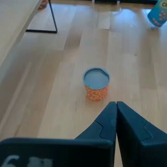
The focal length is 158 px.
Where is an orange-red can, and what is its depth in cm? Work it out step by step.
Position in the image: (97, 84)
Endpoints: (96, 67), (96, 101)
Apparent span = 101 - 67 = 34 px
True span: about 8.3 cm
Distance = focal length * true span / apparent span = 158 * 8.3 / 34 = 38.6 cm
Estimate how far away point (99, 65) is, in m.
0.47
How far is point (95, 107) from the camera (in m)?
0.40
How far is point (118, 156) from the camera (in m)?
0.33
